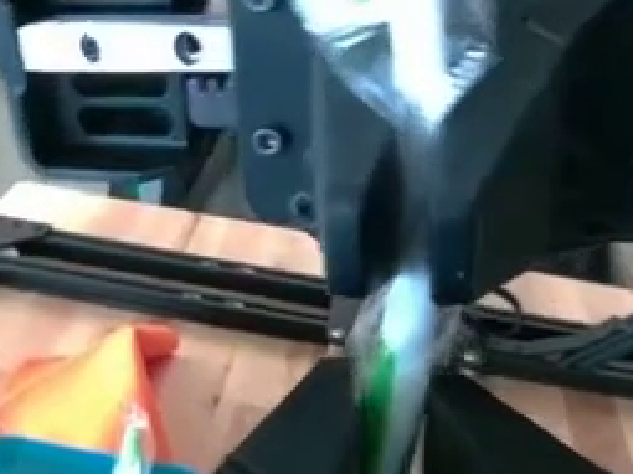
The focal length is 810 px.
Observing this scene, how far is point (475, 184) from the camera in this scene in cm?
7.9

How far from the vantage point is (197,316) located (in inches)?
26.24

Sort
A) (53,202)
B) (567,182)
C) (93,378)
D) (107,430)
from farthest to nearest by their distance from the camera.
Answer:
(53,202) > (93,378) > (107,430) > (567,182)

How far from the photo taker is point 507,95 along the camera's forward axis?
0.288 ft

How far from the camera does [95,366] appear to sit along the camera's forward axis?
502 millimetres

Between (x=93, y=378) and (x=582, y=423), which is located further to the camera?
(x=582, y=423)

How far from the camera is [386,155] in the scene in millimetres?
84

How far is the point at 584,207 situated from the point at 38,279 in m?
0.604

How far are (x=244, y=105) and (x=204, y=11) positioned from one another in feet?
0.112

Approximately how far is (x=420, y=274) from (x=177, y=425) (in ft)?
1.627

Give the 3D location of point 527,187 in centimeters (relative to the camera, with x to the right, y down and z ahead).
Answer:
(2.4, -0.6, 9.4)

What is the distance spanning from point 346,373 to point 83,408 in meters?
0.412

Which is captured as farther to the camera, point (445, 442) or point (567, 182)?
point (567, 182)

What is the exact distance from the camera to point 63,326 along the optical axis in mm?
637

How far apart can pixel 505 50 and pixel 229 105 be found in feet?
0.266

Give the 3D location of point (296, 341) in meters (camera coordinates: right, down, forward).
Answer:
(-0.017, 0.087, 0.664)

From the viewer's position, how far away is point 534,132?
0.092 m

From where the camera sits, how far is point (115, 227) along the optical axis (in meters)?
0.773

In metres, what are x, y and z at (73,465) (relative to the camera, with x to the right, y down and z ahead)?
(-0.134, 0.126, 0.434)

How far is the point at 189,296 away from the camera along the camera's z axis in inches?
26.44

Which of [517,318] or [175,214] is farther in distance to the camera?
[175,214]

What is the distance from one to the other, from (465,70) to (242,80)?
0.197 ft

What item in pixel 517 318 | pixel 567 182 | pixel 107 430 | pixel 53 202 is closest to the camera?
pixel 567 182
